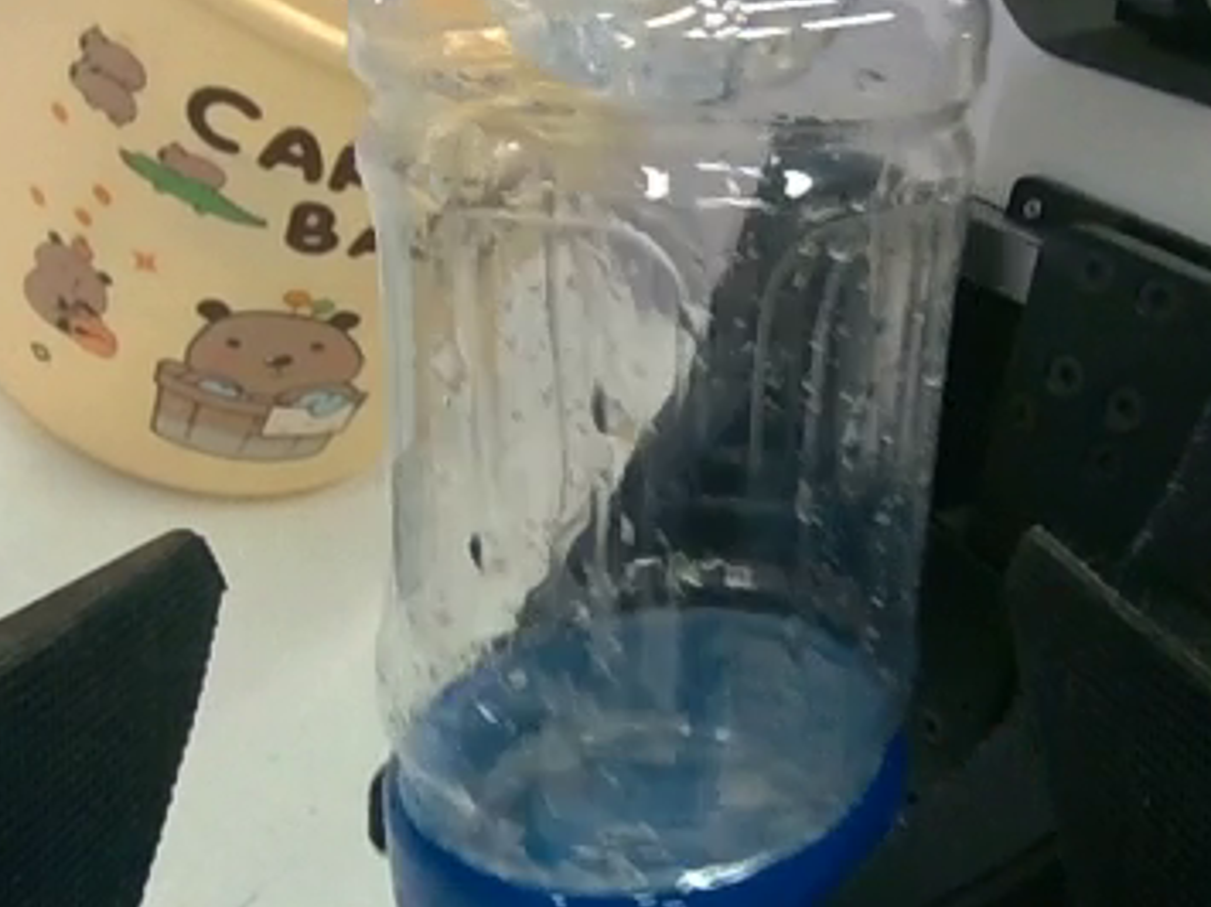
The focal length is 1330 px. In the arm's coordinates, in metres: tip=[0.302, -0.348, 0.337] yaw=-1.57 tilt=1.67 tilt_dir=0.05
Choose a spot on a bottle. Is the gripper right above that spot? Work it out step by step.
Bottle: pixel (649, 359)
Spot straight below the gripper: (574, 654)
Offset right in the picture ≈ -0.006 m, after correcting for the viewing angle (in raw pixels, the point is right of the landing spot)
Offset up in the picture ≈ 0.017 m
Picture right, in the arm's axes = (cos(yaw), sin(yaw)) = (cos(-1.57), sin(-1.57)) = (0.001, -1.000)
Picture up, in the arm's axes = (-sin(yaw), cos(yaw)) = (1.000, 0.001)
Move = offset right × picture right + offset up × picture up = -0.006 × (0.001, -1.000) + 0.017 × (1.000, 0.001) = (0.017, 0.006) m
New position = tip + move = (0.302, -0.348) + (0.017, 0.006) = (0.319, -0.342) m
Distance to move = √(0.017² + 0.006²) = 0.018 m
Lined up (within 0.02 m)? 0.018 < 0.02, so yes
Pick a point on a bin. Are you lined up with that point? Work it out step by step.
Bin: pixel (69, 90)
Spot straight below the gripper: (574, 654)
Offset right in the picture ≈ -0.113 m
Offset up in the picture ≈ 0.262 m
Picture right, in the arm's axes = (cos(yaw), sin(yaw)) = (cos(-1.57), sin(-1.57)) = (0.001, -1.000)
Picture up, in the arm's axes = (-sin(yaw), cos(yaw)) = (1.000, 0.001)
Move = offset right × picture right + offset up × picture up = -0.113 × (0.001, -1.000) + 0.262 × (1.000, 0.001) = (0.262, 0.113) m
New position = tip + move = (0.302, -0.348) + (0.262, 0.113) = (0.564, -0.235) m
Distance to move = √(0.262² + 0.113²) = 0.285 m
Lined up (within 0.02 m)? 0.285 ≥ 0.02, so no
